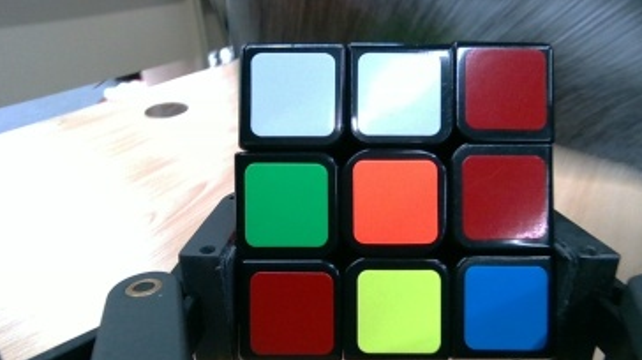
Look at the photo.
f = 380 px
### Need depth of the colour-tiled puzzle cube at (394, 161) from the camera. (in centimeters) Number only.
7.6

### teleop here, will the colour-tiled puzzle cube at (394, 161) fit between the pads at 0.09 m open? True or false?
True.

